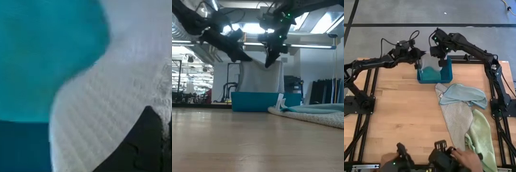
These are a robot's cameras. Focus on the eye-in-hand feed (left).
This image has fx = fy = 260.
Estimate the distance that separates the teal towel @ 34,39 and the surface at 159,162. Round it. Roughly 0.21 m.
Estimate the distance that separates the surface at 2,128 and the surface at 18,61. Round it. Roughly 0.07 m.
Estimate the distance that separates the surface at 161,136 and the surface at 75,55. Round it. Roughly 0.19 m.
Estimate the distance that separates the surface at 1,20 and the surface at 30,69. Round it. Roughly 0.05 m.
The surface at 18,61 vs the surface at 159,162: is the first one farther from the camera? (yes/no) yes
how far away is the teal towel @ 34,39 from the camera in this shot
Round it. 0.25 m, roughly.
Could you estimate how far the surface at 75,55 is from the camera? Round it. The depth is 0.26 m.
Is the surface at 161,136 less than 0.18 m from the camera? (yes/no) yes
